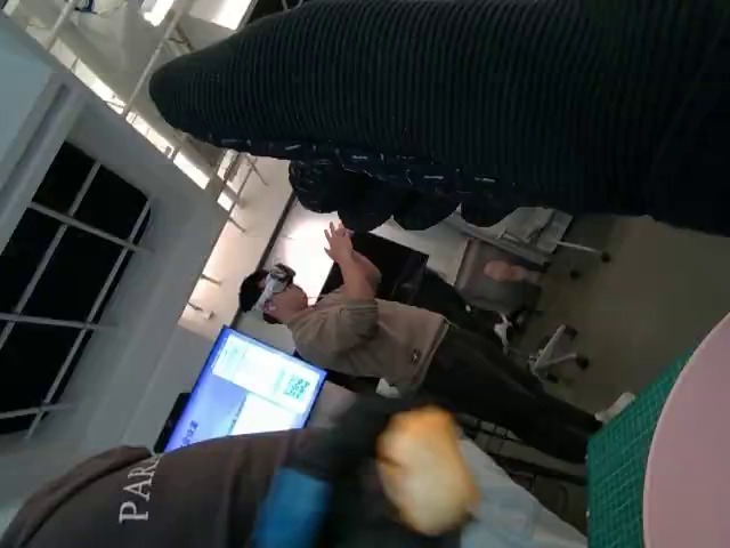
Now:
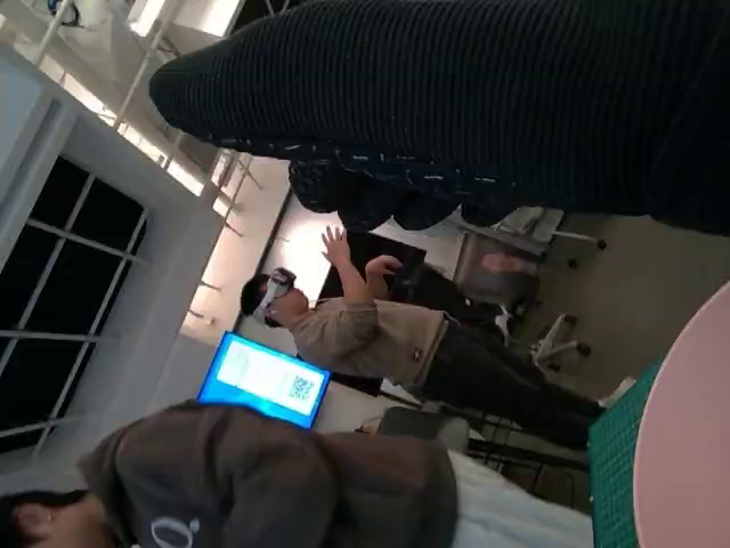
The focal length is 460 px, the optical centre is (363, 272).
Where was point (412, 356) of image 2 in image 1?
[410, 358]
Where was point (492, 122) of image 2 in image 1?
on the gripper
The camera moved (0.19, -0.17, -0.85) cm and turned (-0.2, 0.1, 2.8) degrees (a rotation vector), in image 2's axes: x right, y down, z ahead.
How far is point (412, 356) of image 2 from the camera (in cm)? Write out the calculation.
Same point in image 1: (410, 358)
Lens distortion: small
Corrected for the turn = (410, 358) rotated by (0.2, -0.1, -2.8) degrees = (413, 354)
Disparity in y = 354 - 356 = -2 px, too small to triangulate
Depth ~ 136.2 cm
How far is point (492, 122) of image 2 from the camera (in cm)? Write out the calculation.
Same point in image 1: it moves with the camera, so can't triangulate
Depth ~ 7.2 cm
